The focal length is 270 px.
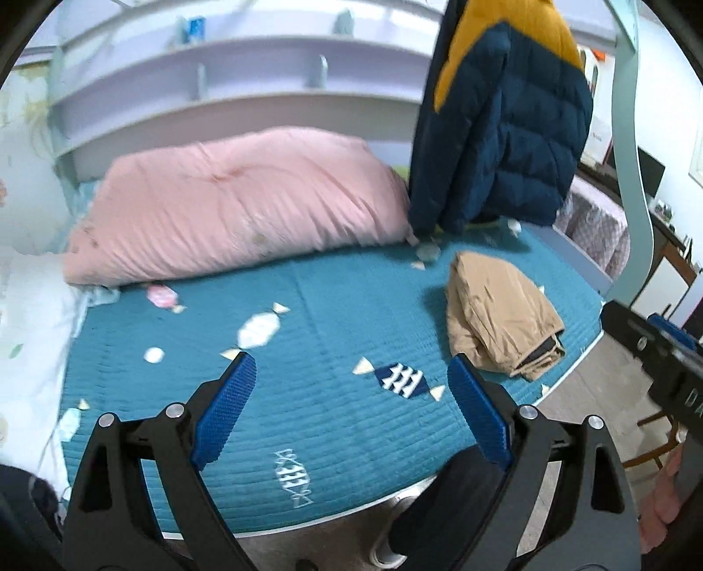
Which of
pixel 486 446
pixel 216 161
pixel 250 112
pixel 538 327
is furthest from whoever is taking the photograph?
pixel 250 112

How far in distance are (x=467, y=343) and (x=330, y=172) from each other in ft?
1.555

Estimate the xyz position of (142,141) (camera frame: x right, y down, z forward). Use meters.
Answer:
(-0.813, -0.546, 0.695)

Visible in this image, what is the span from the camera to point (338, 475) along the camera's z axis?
0.318m

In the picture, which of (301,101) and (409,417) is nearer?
(409,417)

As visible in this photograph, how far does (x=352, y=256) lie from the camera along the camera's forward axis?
695 mm

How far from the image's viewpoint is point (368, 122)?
1.005 metres

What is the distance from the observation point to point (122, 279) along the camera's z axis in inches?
18.64

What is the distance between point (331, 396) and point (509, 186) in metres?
0.646

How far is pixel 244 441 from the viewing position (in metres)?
0.341

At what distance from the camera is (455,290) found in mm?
508

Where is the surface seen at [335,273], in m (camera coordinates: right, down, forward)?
(-0.039, -0.021, 0.642)

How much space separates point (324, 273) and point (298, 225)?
13.6 cm

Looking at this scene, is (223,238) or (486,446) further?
(223,238)

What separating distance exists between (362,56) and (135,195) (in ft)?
3.131

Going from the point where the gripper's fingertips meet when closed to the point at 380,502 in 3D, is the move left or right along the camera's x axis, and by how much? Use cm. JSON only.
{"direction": "right", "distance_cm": 4.3}

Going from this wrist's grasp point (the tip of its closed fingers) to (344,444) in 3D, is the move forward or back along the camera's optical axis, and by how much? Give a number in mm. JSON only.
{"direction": "forward", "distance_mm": 226}

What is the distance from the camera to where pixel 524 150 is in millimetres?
511

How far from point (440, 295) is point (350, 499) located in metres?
0.476

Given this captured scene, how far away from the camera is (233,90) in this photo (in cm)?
74.2

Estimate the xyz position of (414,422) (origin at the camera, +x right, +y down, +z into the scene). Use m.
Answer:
(0.102, 0.230, 0.389)

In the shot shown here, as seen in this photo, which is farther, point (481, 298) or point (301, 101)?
point (301, 101)

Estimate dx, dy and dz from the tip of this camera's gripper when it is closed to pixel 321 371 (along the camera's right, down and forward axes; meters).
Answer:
(-0.053, 0.123, 0.323)

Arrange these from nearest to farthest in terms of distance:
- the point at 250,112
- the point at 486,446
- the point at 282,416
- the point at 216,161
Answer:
the point at 486,446 < the point at 282,416 < the point at 216,161 < the point at 250,112

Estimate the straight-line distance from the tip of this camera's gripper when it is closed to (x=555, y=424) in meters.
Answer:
0.098

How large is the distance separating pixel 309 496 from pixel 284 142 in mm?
771

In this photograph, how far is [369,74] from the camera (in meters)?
0.861
